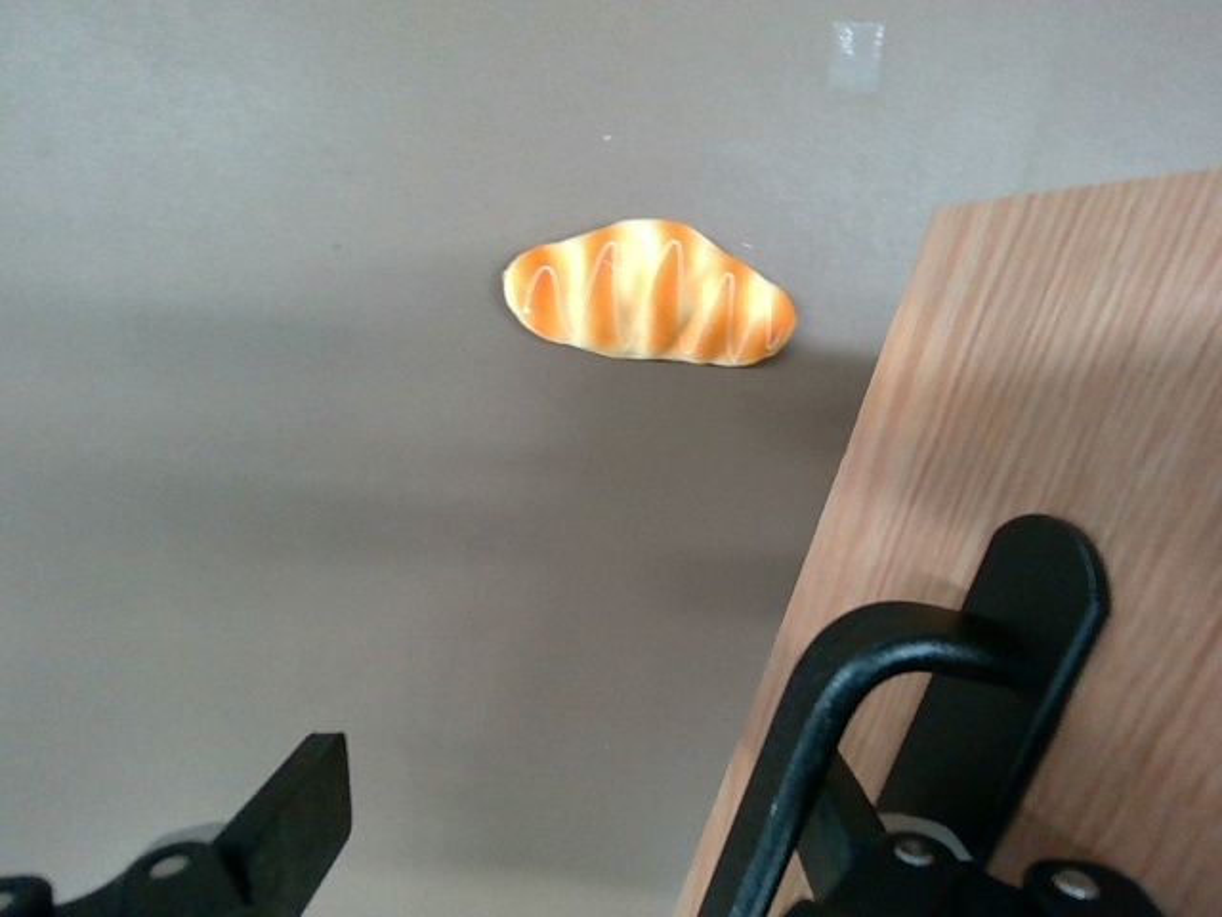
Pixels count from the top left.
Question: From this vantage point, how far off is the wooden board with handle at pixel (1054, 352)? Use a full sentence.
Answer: Along the camera's viewing axis, the wooden board with handle at pixel (1054, 352) is 5.6 inches out.

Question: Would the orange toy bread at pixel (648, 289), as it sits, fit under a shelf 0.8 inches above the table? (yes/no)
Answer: No

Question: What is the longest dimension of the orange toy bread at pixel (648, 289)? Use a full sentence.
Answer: At its longest, the orange toy bread at pixel (648, 289) measures roughly 5.1 inches.

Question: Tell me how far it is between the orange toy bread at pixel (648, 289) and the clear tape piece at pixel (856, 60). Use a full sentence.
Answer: The clear tape piece at pixel (856, 60) lies at a distance from the orange toy bread at pixel (648, 289) of about 5.7 inches.

